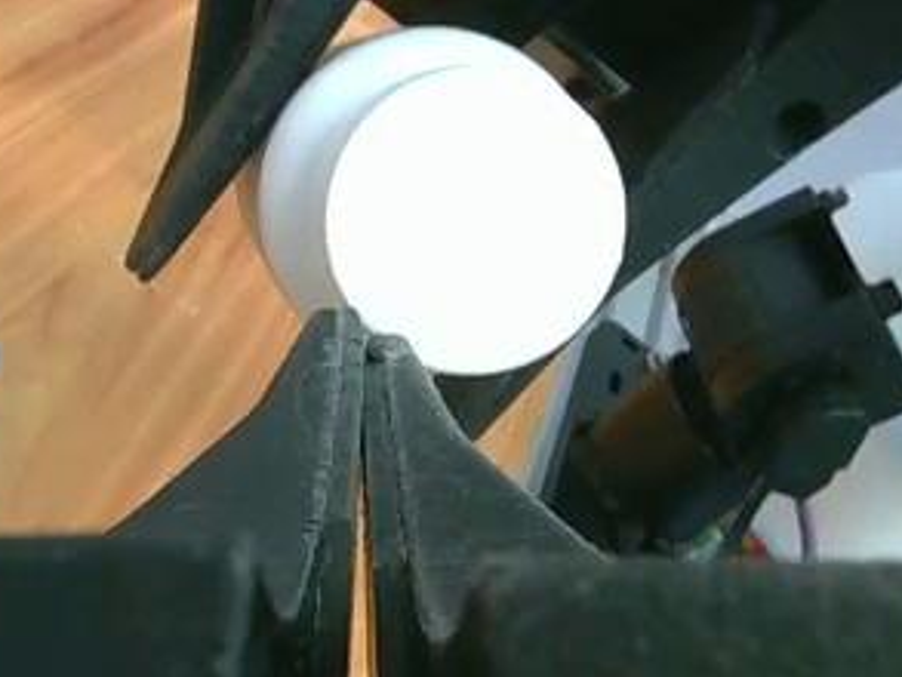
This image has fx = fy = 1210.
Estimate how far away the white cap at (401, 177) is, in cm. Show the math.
Actual span ≈ 4.7 cm
Edges: (279, 123), (614, 271)
Span in pixels = sqrt((614 - 279)^2 + (271 - 123)^2) = 366 px
Depth = focal length * actual span / span in pixels = 1210 * 4.7 / 366 = 15.5 cm
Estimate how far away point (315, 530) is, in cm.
8.5
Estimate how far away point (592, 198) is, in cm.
15.1
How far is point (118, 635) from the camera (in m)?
0.034
